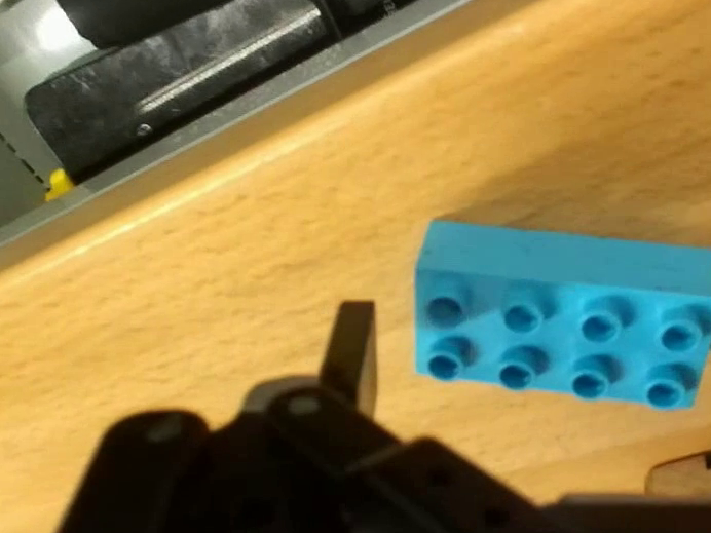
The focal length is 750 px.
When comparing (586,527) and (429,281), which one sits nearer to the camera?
(586,527)

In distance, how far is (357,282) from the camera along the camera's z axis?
19.5 cm

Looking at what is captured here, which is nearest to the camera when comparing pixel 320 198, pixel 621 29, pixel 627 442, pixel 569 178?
pixel 621 29

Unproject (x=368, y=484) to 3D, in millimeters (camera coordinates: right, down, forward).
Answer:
(2, 26, 89)

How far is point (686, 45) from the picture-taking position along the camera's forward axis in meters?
0.141

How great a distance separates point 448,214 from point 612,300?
0.143 ft

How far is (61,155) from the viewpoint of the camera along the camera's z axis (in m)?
0.358

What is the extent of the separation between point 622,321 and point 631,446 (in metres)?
0.068

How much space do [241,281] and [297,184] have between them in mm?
36

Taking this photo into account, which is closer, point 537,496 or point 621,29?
point 621,29

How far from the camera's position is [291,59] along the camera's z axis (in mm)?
304

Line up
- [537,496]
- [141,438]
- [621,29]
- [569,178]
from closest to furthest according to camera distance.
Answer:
[141,438] → [621,29] → [569,178] → [537,496]

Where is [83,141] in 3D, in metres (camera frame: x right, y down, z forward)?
(-0.118, -0.055, 0.351)

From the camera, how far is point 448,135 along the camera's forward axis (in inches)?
6.49

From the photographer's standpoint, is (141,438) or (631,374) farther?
(631,374)

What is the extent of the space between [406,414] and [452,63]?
10.6 centimetres

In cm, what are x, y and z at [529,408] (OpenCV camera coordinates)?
(4.9, 4.0, 20.5)

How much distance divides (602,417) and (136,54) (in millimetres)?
234

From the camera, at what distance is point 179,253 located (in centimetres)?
20.4

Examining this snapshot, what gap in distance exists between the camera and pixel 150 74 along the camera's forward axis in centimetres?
32.4

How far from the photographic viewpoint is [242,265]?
0.660ft

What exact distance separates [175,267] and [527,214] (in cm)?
9.5

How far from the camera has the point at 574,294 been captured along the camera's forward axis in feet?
0.512
